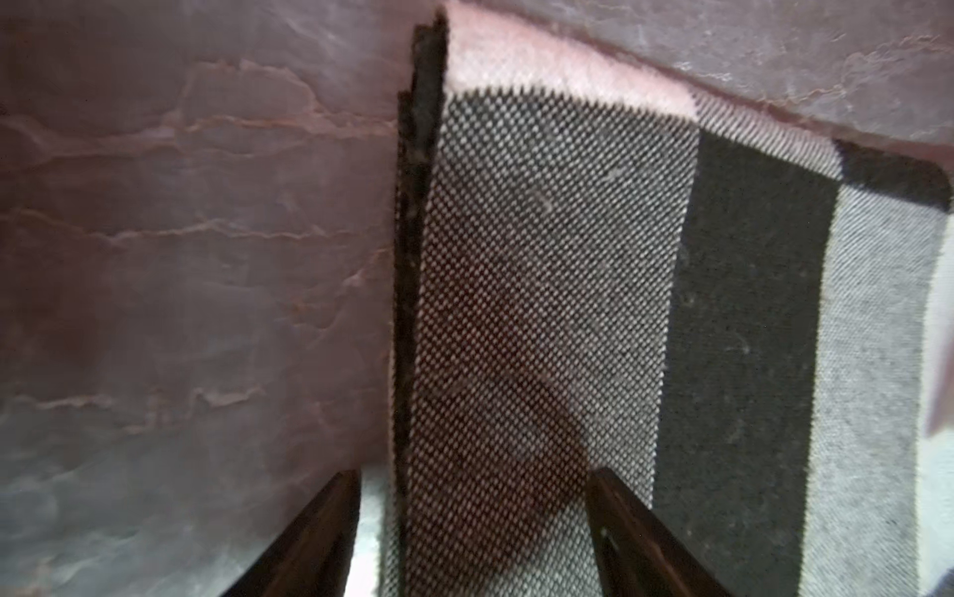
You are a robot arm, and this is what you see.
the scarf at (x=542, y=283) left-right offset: Right 1.8 cm.
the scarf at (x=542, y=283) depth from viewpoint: 8.9 cm.
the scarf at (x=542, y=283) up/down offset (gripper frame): Up 5.0 cm.
